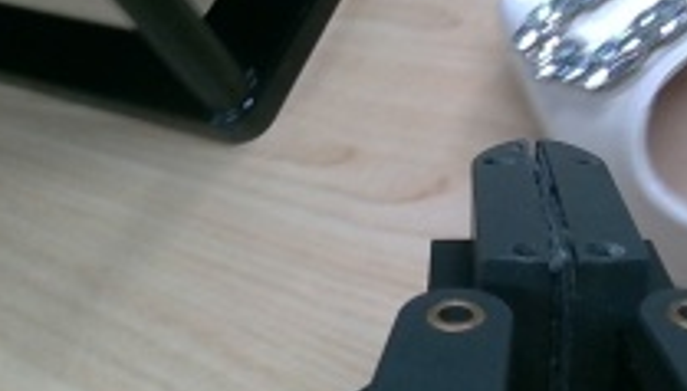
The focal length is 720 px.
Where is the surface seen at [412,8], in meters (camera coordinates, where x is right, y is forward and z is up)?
(0.025, 0.249, 0.066)

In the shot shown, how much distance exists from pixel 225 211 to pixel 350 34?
7.5cm

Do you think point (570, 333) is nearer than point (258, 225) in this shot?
Yes

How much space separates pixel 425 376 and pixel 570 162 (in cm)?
6.3

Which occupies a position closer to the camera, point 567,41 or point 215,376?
point 567,41

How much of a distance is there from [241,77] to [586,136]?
11.3 centimetres

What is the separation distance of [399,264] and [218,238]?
6.0cm

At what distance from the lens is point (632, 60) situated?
6.24 inches

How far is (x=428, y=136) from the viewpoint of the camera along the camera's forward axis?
0.727 feet

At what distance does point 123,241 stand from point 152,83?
5.4cm

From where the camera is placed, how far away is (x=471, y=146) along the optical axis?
21.5cm

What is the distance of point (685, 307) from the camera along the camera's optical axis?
7.2 centimetres

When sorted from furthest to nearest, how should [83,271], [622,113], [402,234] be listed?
1. [83,271]
2. [402,234]
3. [622,113]

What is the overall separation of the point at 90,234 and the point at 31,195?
0.032 metres

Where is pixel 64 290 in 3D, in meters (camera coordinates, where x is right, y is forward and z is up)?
(-0.084, 0.241, -0.029)

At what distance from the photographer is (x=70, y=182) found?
26.2 cm

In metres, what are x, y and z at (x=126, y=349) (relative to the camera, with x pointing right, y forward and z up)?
(-0.061, 0.224, -0.044)

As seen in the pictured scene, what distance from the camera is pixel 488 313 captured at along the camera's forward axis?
7.5 cm

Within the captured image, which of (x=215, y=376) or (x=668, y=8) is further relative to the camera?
(x=215, y=376)

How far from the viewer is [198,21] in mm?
212

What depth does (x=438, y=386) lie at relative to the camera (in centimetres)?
6.4

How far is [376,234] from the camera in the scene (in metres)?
0.212

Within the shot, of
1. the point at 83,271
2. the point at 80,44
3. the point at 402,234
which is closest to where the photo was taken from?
the point at 402,234
